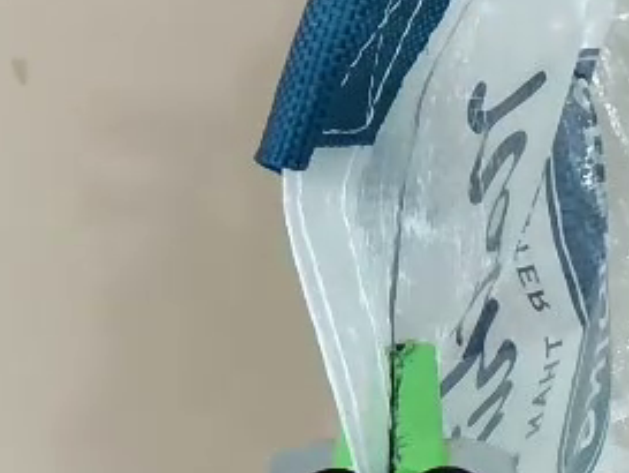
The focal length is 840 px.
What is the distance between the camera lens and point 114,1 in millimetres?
370

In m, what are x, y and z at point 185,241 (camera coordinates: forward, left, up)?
(0.379, 0.059, -0.002)

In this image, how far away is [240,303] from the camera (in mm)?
381

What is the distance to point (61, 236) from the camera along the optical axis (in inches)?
15.04

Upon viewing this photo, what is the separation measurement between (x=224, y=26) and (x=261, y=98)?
3.7 cm

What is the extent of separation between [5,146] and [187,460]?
0.172 metres

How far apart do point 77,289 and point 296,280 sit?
10.4 centimetres

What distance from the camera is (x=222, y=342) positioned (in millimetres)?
383

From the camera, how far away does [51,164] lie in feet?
1.243

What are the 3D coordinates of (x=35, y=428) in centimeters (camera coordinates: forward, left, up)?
(39.2, 13.9, -9.4)

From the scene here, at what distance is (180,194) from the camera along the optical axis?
377 millimetres

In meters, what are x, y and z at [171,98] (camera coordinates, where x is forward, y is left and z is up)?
(0.373, 0.066, 0.062)

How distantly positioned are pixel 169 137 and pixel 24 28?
0.090 metres

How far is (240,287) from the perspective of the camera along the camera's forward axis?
0.380 m

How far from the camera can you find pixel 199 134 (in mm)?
374

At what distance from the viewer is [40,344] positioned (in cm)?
38.8
